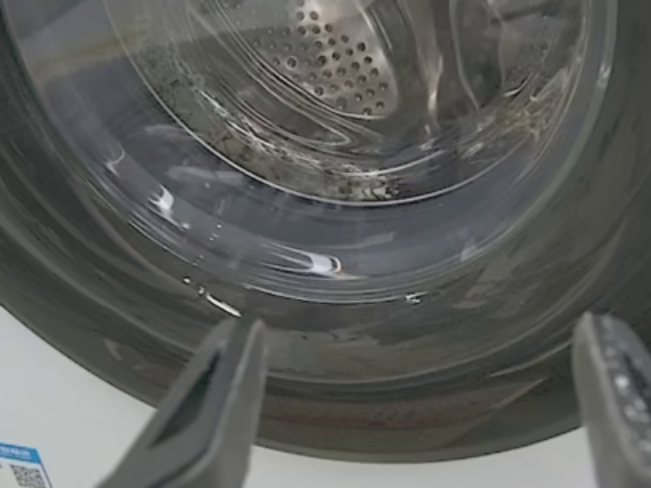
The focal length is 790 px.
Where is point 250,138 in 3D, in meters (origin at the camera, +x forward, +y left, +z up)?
(0.480, 0.044, 0.062)

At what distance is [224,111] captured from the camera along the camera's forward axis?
47.6cm

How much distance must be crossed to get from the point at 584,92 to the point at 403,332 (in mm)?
161

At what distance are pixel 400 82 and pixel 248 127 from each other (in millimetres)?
95

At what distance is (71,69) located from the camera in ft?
1.480

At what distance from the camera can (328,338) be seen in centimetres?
44.9

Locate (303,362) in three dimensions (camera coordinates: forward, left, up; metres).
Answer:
(0.452, 0.013, -0.068)

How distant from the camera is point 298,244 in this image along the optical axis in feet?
1.543

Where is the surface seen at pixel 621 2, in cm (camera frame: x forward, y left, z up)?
(32.0, -12.1, 9.9)

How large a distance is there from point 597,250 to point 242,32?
229 mm

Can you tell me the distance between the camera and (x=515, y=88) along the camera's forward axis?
40.0 centimetres

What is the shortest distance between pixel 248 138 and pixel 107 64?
3.38 inches

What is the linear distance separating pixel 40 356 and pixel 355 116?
281 mm

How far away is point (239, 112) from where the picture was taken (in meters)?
0.476

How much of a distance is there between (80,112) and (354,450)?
0.803 ft

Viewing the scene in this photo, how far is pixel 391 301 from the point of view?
0.441 metres

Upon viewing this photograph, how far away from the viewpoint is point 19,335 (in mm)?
555

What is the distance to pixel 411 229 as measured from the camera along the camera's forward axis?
0.451m
